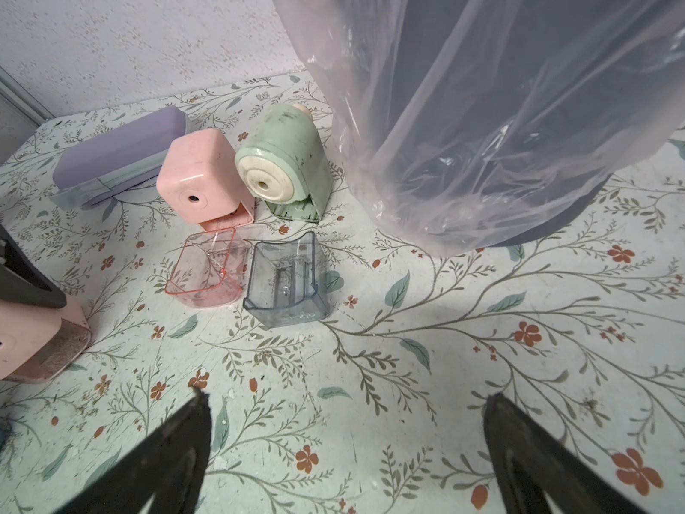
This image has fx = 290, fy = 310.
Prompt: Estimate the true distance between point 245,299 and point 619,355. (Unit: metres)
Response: Close to 0.248m.

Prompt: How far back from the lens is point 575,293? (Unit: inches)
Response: 7.8in or so.

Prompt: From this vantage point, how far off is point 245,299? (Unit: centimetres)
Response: About 21.5cm from the camera.

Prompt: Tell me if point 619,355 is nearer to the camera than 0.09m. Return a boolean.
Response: False

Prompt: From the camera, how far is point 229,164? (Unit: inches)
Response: The depth is 10.6in.

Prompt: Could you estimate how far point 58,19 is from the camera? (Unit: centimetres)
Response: It's roughly 48.5cm from the lens.

